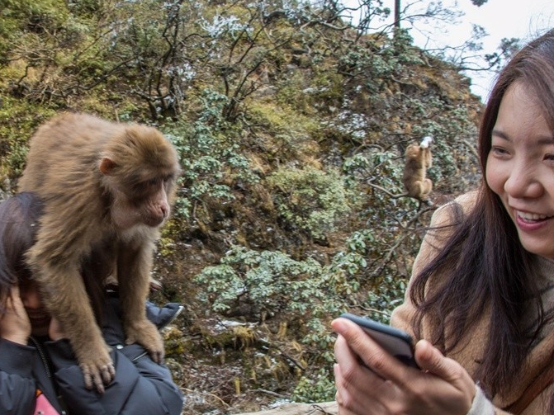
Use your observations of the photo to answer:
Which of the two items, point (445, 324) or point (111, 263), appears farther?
point (111, 263)

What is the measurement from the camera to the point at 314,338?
15.8ft

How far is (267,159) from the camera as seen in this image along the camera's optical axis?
711 cm

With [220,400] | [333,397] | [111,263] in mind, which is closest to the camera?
[111,263]

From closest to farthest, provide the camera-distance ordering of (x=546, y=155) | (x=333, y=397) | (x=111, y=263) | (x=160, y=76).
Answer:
1. (x=546, y=155)
2. (x=111, y=263)
3. (x=333, y=397)
4. (x=160, y=76)

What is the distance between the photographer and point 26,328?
1.81 meters

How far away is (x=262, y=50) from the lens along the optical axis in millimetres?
7657

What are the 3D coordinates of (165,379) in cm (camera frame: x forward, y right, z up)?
(190, -32, -50)

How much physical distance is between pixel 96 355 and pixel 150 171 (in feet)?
3.23

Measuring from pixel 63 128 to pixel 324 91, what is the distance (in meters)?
5.48

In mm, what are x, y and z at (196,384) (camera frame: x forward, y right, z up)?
(5450, -670, -1475)

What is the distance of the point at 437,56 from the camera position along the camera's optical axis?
7.90m

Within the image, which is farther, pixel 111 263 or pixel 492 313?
pixel 111 263

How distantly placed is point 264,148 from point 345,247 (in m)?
1.69

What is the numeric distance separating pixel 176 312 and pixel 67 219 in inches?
26.1

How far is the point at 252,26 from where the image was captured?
805 cm

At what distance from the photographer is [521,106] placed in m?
1.33

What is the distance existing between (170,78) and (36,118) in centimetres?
153

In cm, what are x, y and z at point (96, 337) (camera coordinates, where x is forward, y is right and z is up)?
(208, -58, -42)

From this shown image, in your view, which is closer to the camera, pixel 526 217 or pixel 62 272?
pixel 526 217

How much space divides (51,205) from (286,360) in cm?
337

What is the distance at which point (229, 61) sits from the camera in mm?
7518

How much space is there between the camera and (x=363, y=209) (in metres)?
5.96
